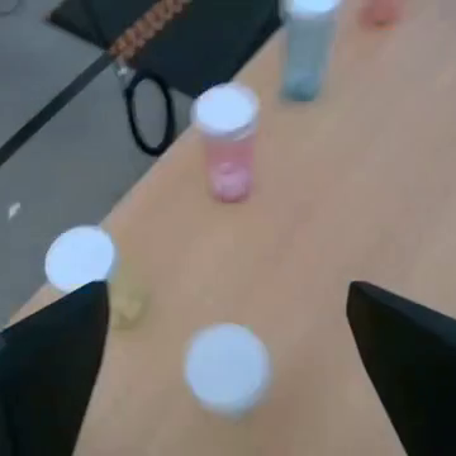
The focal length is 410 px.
Q: Along the approach vector, what's the offset from the TCP to the pink bottle located at 227,107?
A: Roughly 0.086 m ahead of the tips.
Q: Tell me if the white cap located at 81,255 is further right than the fingers.
A: No
Q: If the gripper moves 0.02 m in the direction it points, is it still short of the white cap located at 81,255, or not?
A: Yes
